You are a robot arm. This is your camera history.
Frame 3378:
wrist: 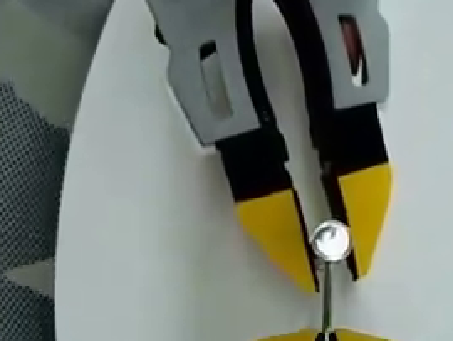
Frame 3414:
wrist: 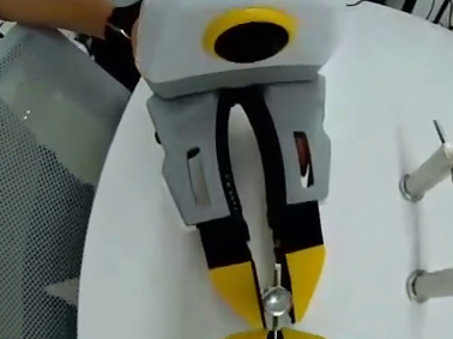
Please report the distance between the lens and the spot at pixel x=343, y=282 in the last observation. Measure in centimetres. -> 14.9
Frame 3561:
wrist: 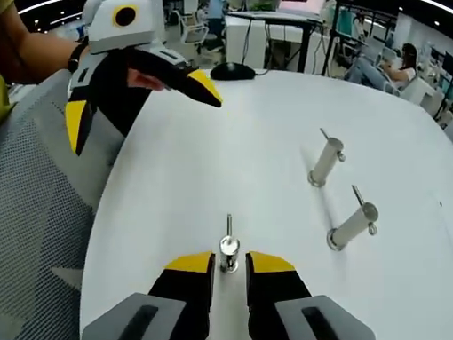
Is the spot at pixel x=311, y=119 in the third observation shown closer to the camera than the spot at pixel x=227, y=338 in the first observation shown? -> no
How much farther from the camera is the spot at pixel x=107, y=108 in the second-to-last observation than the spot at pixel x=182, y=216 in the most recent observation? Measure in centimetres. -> 6.3
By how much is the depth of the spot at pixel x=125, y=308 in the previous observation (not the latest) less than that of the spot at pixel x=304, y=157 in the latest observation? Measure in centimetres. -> 8.9
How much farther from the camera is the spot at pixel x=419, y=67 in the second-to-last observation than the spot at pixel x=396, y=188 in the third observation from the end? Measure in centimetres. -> 8.2
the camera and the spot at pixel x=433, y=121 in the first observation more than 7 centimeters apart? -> yes
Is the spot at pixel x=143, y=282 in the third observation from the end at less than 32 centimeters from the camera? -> yes
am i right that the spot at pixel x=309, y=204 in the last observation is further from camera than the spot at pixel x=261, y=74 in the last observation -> no
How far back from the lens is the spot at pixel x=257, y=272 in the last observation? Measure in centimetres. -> 8.2
